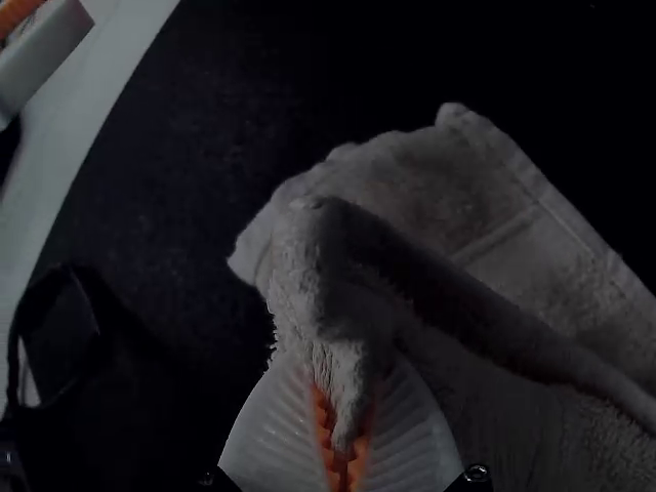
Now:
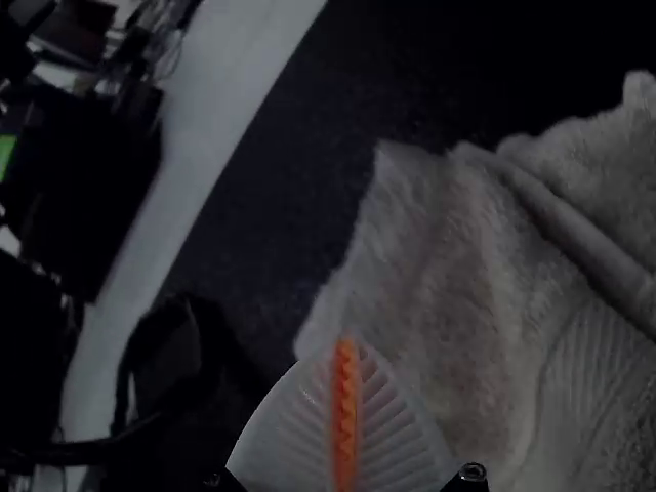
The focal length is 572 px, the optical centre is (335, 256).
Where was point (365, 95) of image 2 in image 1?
[220, 86]
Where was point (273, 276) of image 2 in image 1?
[147, 243]
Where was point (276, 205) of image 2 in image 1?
[144, 181]
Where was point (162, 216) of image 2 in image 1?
[30, 188]
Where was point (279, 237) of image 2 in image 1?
[149, 209]
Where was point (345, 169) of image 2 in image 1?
[205, 151]
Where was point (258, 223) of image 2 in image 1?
[129, 197]
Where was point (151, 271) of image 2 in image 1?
[24, 240]
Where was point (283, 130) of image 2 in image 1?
[145, 113]
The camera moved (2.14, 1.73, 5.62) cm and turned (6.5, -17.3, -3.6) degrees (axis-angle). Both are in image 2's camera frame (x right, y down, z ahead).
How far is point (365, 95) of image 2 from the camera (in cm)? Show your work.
Same point in image 1: (220, 86)
Lens distortion: too large to triangulate
Depth by eye ~ 29.0 cm
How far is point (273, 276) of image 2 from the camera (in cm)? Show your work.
Same point in image 1: (147, 243)
Lens distortion: too large to triangulate
Depth by eye ~ 31.1 cm
